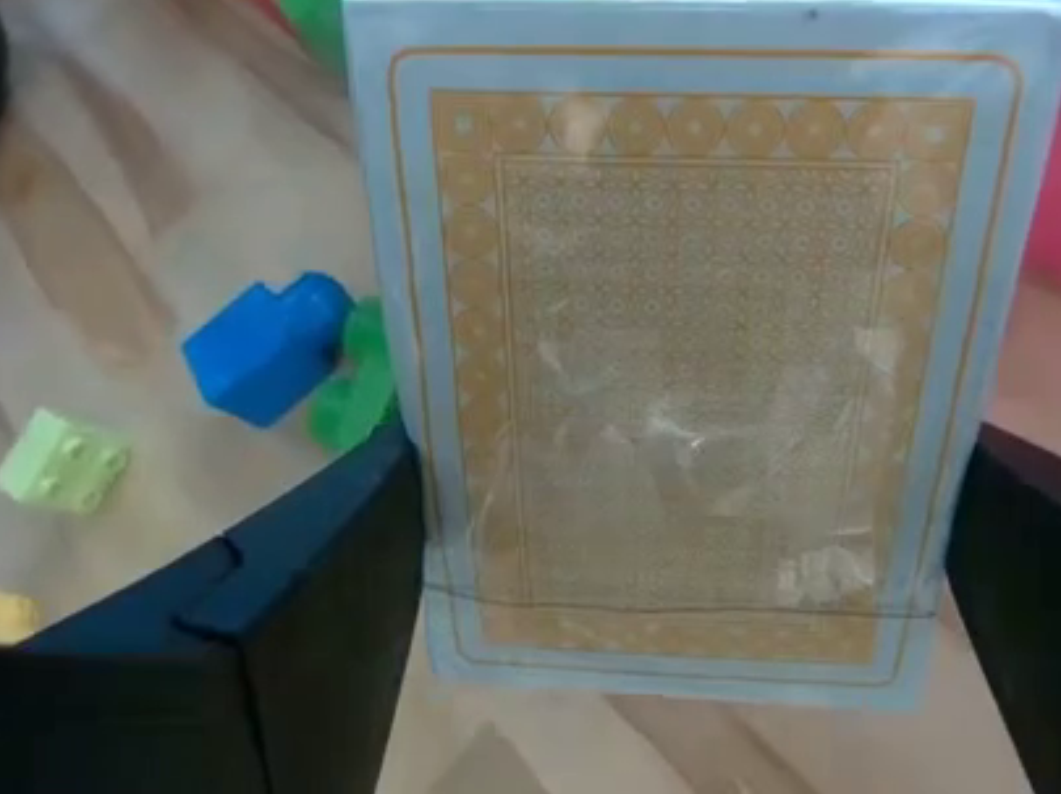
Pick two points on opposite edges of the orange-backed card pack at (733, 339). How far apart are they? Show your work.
Real size ≈ 6.3 cm
Endpoints: (389, 334), (999, 343)
Size in pixels = √((999 − 389)² + (343 − 334)²) = 610 px
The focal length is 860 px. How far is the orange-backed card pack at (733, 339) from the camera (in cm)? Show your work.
Depth = focal length × real size / size in pixels = 860 × 6.3 / 610 = 8.9 cm
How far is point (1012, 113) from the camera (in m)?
0.077
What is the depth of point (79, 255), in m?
0.398
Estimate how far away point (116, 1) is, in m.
0.468
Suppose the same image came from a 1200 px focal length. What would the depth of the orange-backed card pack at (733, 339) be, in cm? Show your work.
Depth = focal length × real size / size in pixels = 1200 × 6.3 / 610 = 12.4 cm
